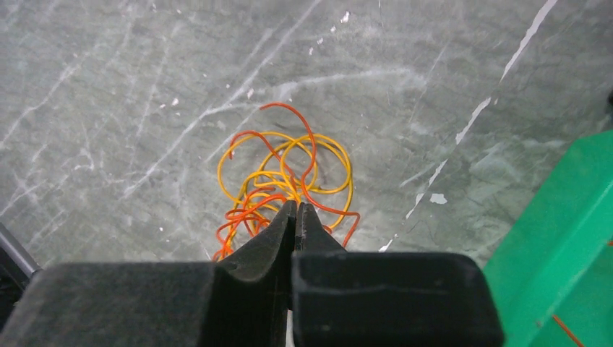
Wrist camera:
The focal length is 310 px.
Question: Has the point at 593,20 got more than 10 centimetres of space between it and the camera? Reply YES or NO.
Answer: YES

